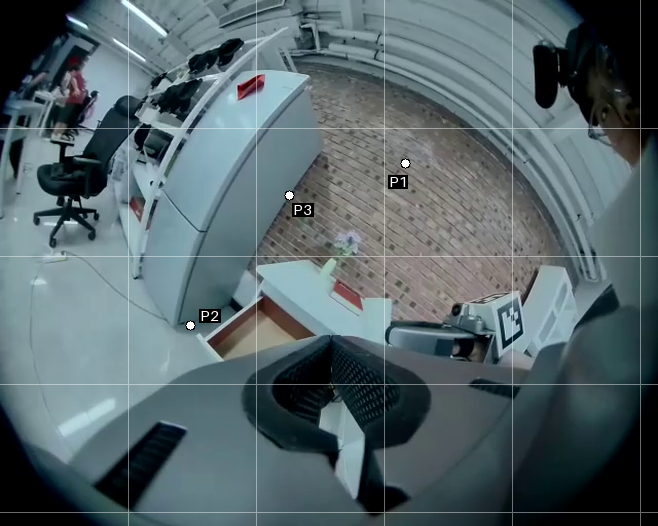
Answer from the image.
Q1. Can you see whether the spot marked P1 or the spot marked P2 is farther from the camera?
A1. The spot marked P1.

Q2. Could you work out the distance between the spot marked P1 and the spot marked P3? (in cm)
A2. 94.9 cm.

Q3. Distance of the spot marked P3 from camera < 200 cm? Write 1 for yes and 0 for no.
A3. 1

